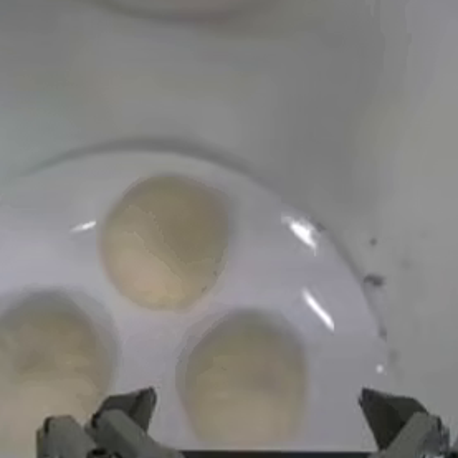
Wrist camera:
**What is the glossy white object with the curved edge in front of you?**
It looks like a round white plate.

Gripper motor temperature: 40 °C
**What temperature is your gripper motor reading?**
My gripper motor reads 40 °C.

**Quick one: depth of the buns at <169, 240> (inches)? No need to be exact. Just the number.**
13

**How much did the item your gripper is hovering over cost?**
I can't tell its price from the photo.

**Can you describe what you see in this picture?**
Three round, pale beige items that look like buns or dough balls sit on a shiny white plate on a light surface, with my dark gripper fingers at the bottom edge.

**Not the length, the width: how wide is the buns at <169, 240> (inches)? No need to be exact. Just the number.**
3

